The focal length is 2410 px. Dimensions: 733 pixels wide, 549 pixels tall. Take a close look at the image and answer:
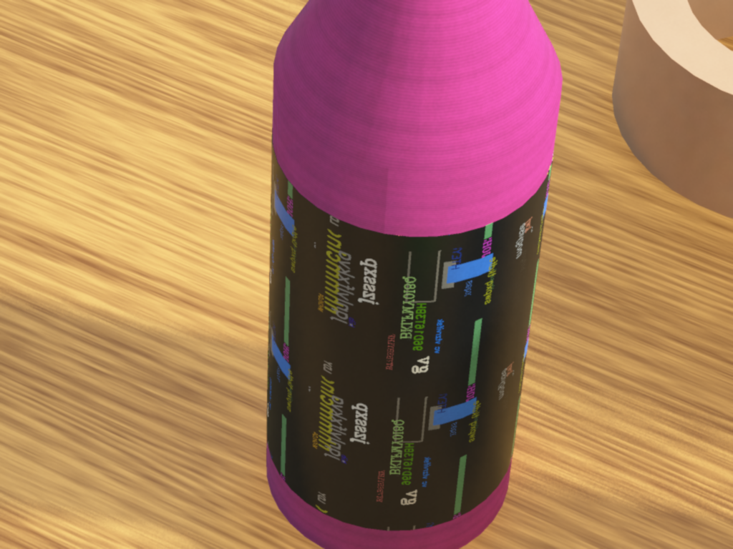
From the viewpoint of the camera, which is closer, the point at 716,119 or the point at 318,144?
the point at 318,144

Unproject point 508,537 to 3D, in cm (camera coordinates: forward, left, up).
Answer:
(65.7, -3.9, -7.2)

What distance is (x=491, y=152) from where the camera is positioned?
545mm

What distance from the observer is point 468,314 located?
58.2 cm

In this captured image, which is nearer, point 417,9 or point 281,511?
point 417,9

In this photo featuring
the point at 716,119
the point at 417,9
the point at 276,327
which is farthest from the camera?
the point at 716,119

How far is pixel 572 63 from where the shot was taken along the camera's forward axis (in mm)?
793

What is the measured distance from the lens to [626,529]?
2.167 ft

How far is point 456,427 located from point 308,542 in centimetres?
6.5

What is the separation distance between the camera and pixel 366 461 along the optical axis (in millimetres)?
618

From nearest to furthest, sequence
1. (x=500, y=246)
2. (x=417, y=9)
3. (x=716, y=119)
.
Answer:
1. (x=417, y=9)
2. (x=500, y=246)
3. (x=716, y=119)

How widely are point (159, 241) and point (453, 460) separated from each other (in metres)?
0.148

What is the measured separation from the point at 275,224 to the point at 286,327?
30mm

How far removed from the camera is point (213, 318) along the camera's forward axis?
708 millimetres

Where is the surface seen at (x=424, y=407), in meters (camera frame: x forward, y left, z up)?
(0.602, -0.014, -0.033)

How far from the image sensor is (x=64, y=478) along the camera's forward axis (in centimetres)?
66.5

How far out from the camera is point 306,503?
643 millimetres

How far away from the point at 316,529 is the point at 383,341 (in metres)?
0.084

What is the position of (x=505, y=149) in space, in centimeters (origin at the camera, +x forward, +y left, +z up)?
(54.7, -3.2, 2.8)

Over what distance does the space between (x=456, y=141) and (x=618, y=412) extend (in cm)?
17.2

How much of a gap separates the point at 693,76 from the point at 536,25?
6.83 inches

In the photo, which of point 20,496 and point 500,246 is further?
point 20,496

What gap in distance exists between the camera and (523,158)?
0.554m
